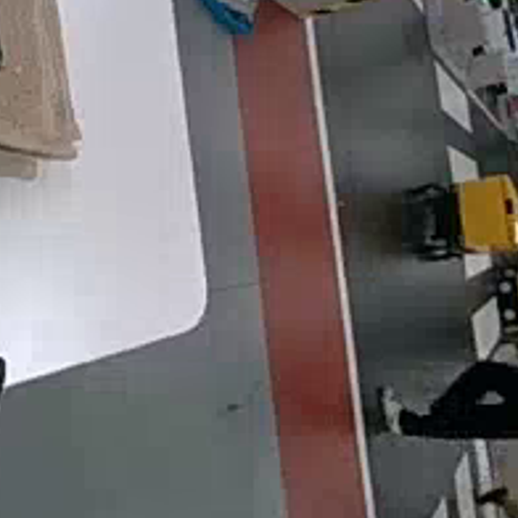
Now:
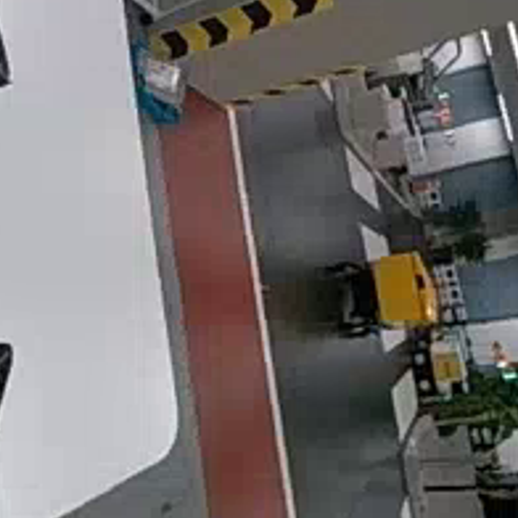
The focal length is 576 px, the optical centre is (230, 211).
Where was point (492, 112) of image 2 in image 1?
out of view
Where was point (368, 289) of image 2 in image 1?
[451, 212]
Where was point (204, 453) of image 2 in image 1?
[273, 362]
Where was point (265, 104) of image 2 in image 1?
[347, 14]
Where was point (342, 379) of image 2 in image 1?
[419, 302]
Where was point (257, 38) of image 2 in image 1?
out of view
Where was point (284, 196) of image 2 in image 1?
[364, 114]
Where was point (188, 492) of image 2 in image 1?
[255, 395]
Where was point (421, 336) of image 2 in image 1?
[509, 265]
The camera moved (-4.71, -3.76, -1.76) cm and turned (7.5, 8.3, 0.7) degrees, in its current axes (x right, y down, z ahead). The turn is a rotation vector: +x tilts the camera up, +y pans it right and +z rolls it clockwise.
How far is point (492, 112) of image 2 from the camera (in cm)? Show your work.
Match in image 1: out of view, so can't triangulate
Depth ≈ 1350.2 cm
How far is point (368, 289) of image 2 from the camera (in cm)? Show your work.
Match in image 1: (451, 212)
Lens distortion: small
With the camera's turn undone = (451, 212) rotated by (-7.5, -8.3, -0.7) degrees = (361, 284)
Parallax in x = 361 - 368 = -7 px, too small to triangulate
Depth ≈ 478.5 cm
